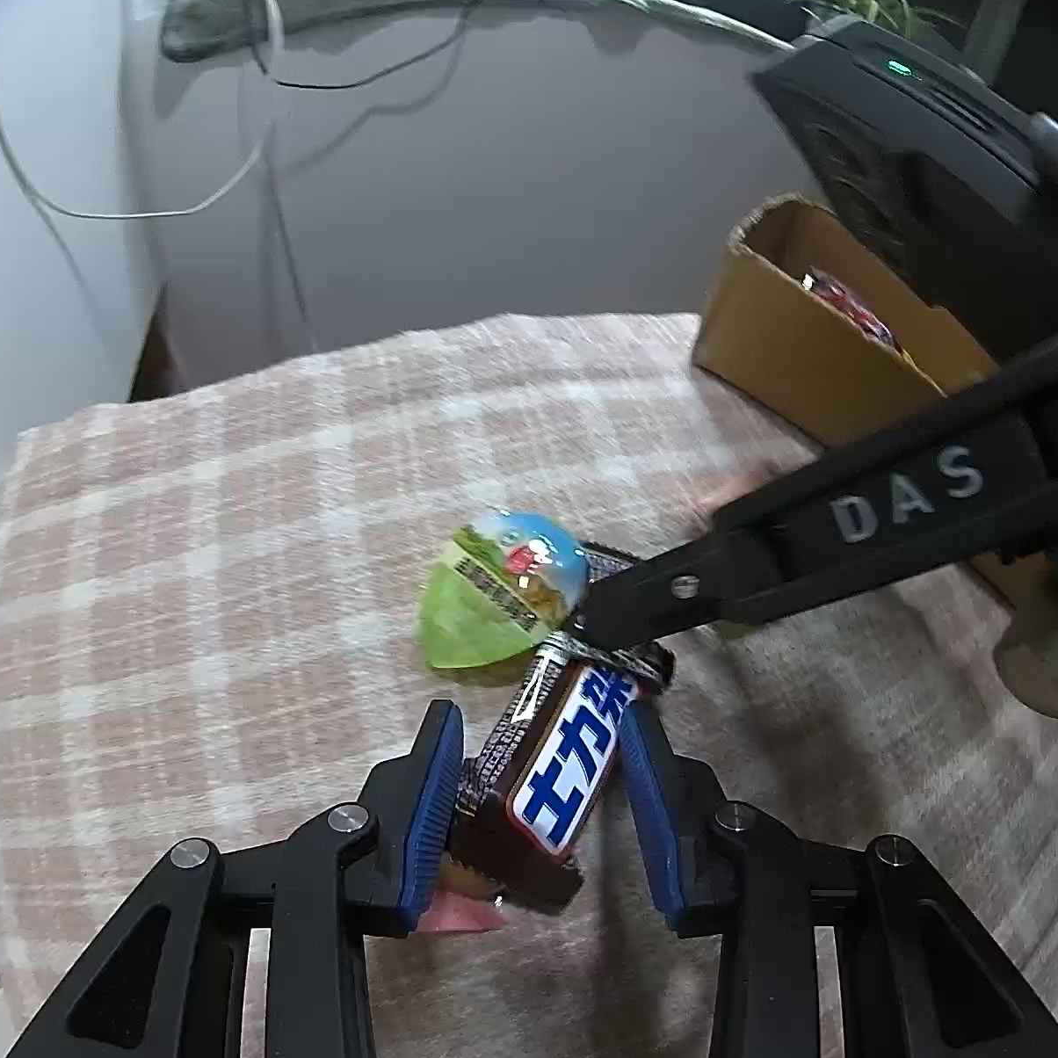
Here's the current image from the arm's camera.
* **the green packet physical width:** 4.9 centimetres
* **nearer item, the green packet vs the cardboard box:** the green packet
